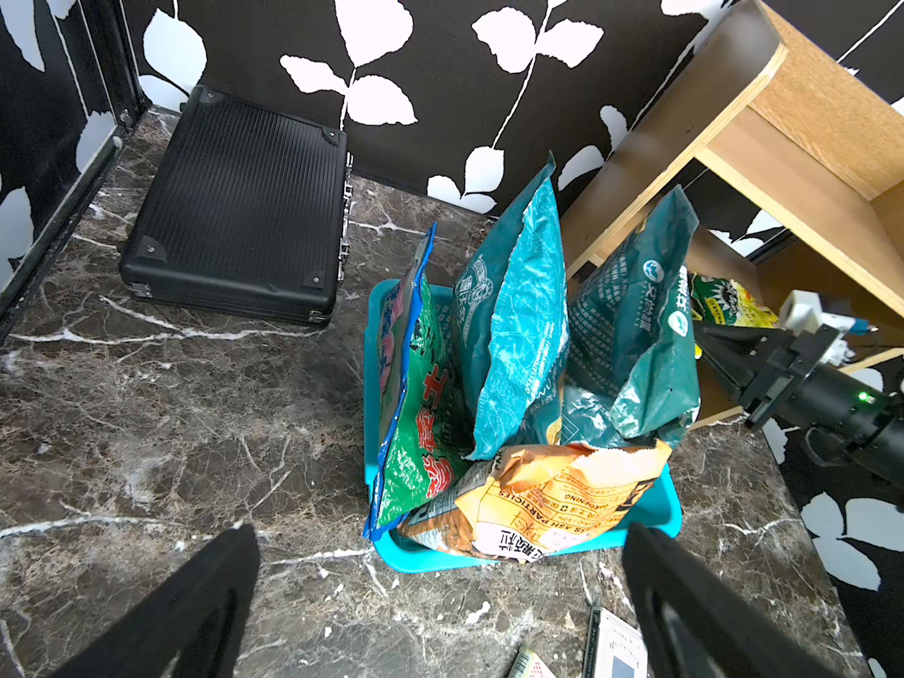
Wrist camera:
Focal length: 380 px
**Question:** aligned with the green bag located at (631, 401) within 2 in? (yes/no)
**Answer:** no

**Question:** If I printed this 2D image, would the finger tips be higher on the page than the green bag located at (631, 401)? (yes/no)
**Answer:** no

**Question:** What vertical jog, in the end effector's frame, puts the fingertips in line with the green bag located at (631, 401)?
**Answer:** 2.6 in down

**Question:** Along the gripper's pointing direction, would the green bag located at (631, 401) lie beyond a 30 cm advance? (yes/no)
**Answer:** no

